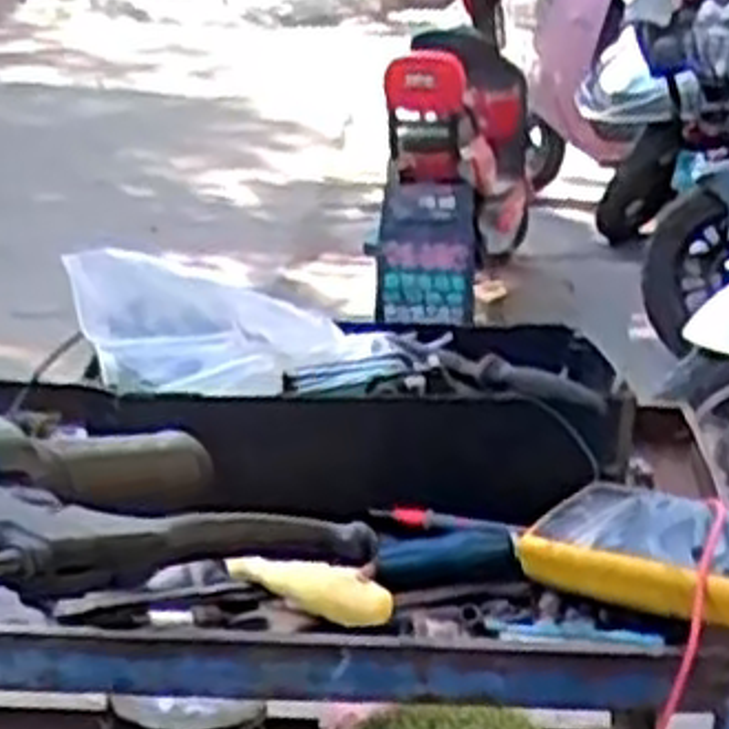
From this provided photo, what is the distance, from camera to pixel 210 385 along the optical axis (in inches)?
32.21

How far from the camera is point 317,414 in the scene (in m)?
0.817

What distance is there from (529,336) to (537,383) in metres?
0.162

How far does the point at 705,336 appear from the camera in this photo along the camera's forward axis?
82.17 inches

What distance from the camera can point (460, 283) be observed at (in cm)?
288.7

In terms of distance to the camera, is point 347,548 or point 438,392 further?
point 438,392

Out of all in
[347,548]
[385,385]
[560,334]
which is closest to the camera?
[347,548]

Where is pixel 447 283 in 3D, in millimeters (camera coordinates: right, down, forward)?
(171, -163, 2863)

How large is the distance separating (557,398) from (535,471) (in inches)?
1.94

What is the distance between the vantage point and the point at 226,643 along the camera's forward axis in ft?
2.327

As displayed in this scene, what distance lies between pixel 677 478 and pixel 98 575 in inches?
27.70

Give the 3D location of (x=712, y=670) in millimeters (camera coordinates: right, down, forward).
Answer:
(180, 157, 693)

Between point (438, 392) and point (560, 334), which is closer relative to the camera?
point (438, 392)

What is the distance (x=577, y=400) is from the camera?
0.825 m

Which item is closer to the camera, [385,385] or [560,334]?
[385,385]

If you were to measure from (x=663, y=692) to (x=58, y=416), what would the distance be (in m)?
0.518

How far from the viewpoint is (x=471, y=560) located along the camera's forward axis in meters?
0.806

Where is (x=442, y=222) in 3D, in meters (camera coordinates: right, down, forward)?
(0.161, -0.286, 2.859)

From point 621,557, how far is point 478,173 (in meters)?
2.241

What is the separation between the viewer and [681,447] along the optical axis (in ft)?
3.351

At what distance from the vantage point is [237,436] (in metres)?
0.803

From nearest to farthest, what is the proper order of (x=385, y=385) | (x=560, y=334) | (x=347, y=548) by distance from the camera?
(x=347, y=548), (x=385, y=385), (x=560, y=334)

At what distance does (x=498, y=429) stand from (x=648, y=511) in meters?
0.103
